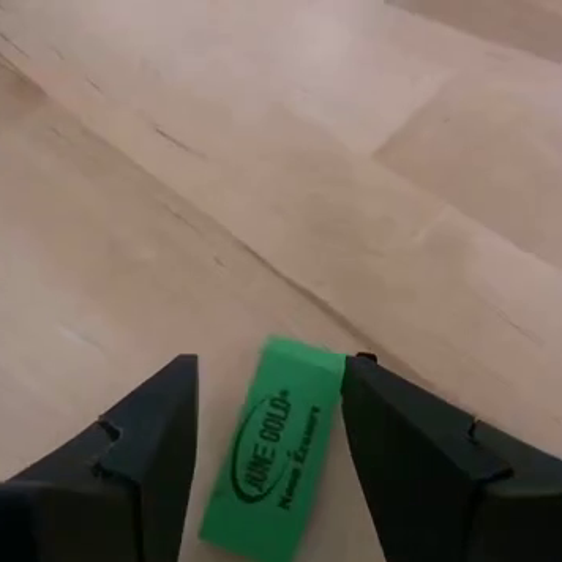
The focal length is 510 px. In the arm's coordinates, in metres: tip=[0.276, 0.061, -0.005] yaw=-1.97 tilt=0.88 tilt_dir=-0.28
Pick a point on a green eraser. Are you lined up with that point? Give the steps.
Green eraser: pixel (273, 445)
Spot straight below the gripper: (279, 383)
Error right in the image ≈ -0.002 m
Error up in the image ≈ -0.014 m
Image right, in the arm's axes = (cos(yaw), sin(yaw)) = (cos(-1.97), sin(-1.97)) = (-0.389, -0.921)
Image up, in the arm's axes = (-sin(yaw), cos(yaw)) = (0.921, -0.389)
Move = error right × image right + error up × image up = -0.002 × (-0.389, -0.921) + (-0.014) × (0.921, -0.389) = (-0.012, 0.007) m
Goal = tip + move = (0.276, 0.061) + (-0.012, 0.007) = (0.264, 0.068) m
Distance to move = √((-0.012)² + 0.007²) = 0.014 m
Lined up (within 0.02 m)? 0.014 < 0.02, so yes
